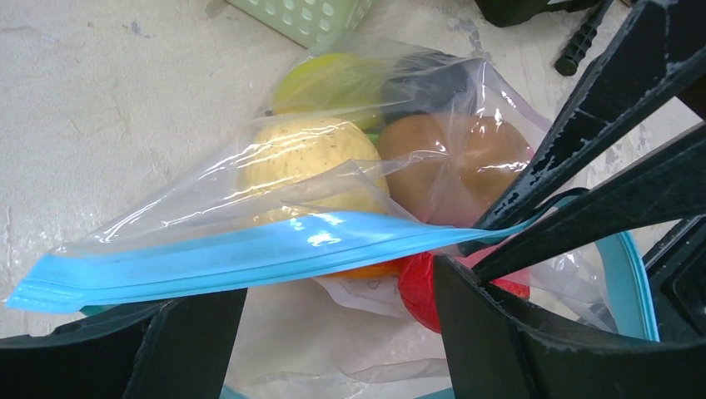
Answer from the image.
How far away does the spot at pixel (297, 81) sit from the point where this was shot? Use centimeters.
Approx. 23 centimeters.
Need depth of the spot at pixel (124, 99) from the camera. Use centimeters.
Approx. 25 centimeters.
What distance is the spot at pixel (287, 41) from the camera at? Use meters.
Approx. 0.30 meters.
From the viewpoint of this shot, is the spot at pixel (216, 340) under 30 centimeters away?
Yes.
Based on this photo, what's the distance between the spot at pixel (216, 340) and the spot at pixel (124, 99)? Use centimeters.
Approx. 21 centimeters.
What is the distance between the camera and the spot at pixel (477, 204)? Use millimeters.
Approx. 182 millimeters.
